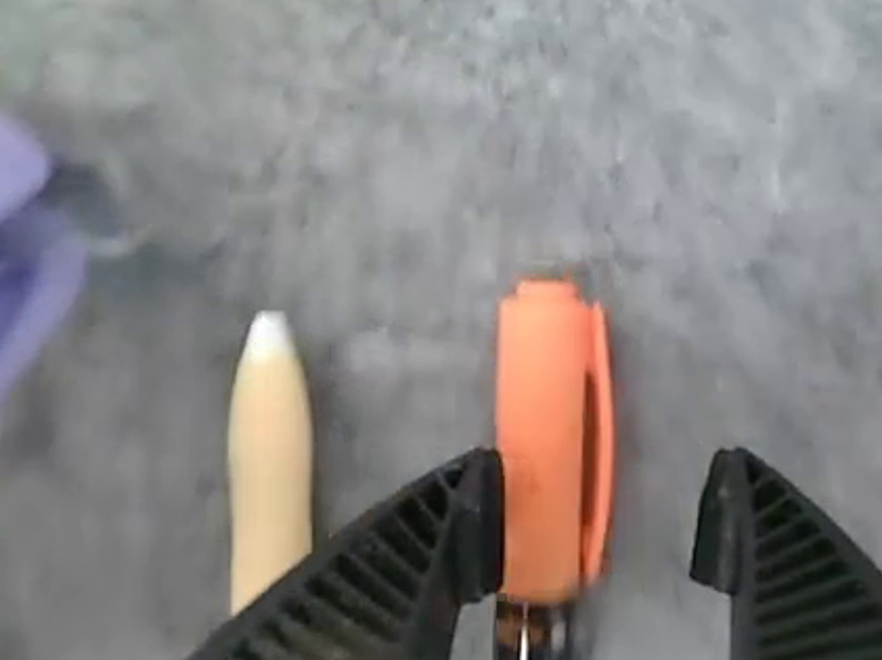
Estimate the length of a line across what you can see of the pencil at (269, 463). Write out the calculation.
Real span ≈ 1.2 cm
Opposite edges: (227, 463), (313, 463)
Span in pixels = 313 − 227 = 86 px
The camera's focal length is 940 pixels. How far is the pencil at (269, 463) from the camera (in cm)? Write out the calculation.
Distance = focal length × real span ÷ span in pixels = 940 × 1.2 ÷ 86 = 13.1 cm
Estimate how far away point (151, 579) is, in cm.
13.7
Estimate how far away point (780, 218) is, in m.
0.14
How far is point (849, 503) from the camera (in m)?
0.14
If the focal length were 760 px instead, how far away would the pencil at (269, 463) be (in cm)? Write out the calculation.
Distance = focal length × real span ÷ span in pixels = 760 × 1.2 ÷ 86 = 10.6 cm
